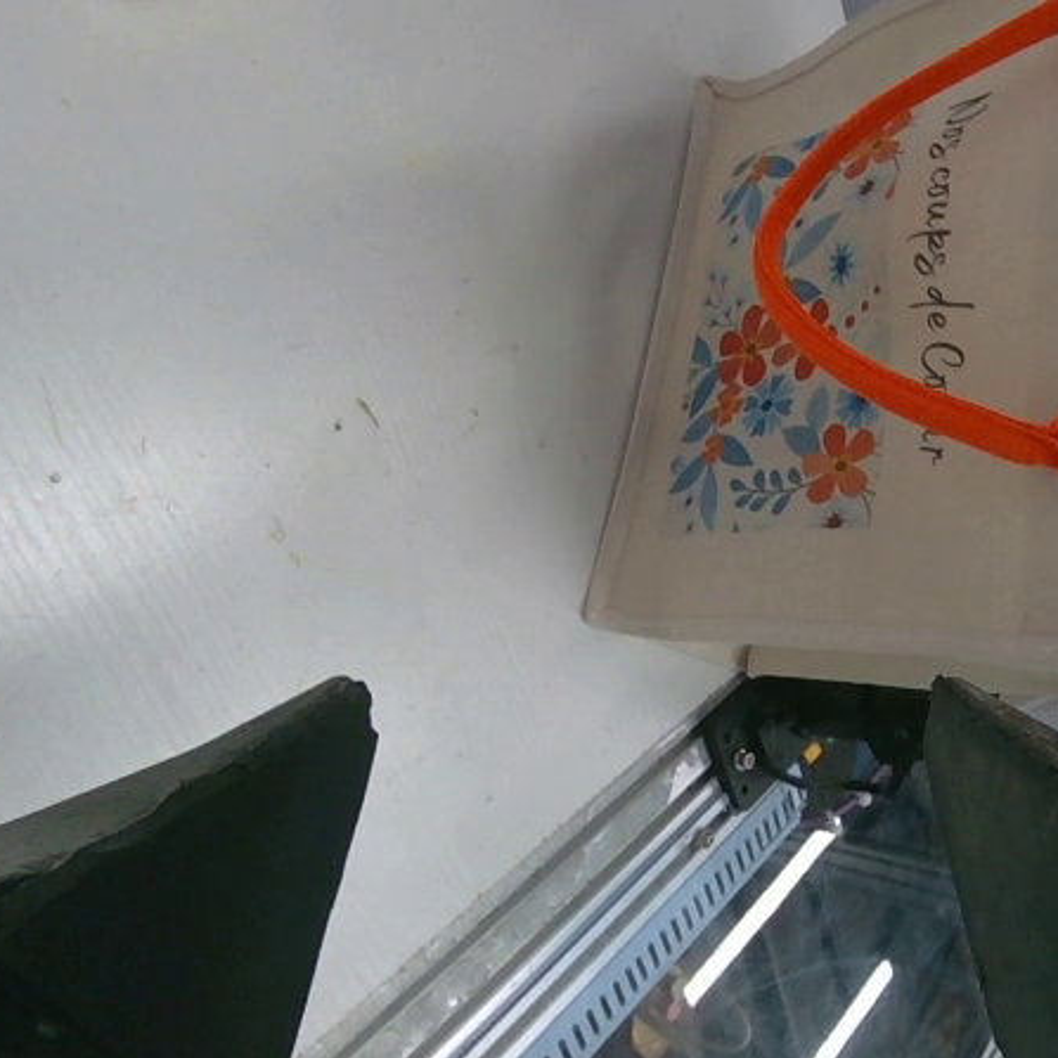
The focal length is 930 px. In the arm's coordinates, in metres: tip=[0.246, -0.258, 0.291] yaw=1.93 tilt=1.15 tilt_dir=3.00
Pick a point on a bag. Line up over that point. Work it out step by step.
Bag: pixel (936, 325)
Spot straight below the gripper: (123, 653)
Offset right in the picture ~ 0.263 m
Offset up in the picture ~ 0.142 m
Picture right, in the arm's axes = (cos(yaw), sin(yaw)) = (cos(1.93), sin(1.93)) = (-0.352, 0.936)
Picture up, in the arm's axes = (-sin(yaw), cos(yaw)) = (-0.936, -0.352)
Move = offset right * picture right + offset up * picture up = 0.263 * (-0.352, 0.936) + 0.142 * (-0.936, -0.352) = (-0.225, 0.196) m
Target = tip + move = (0.246, -0.258) + (-0.225, 0.196) = (0.021, -0.062) m
Distance to move = sqrt((-0.225)**2 + 0.196**2) = 0.298 m
Lined up to begin with (within 0.02 m)? 0.298 >= 0.02, so no
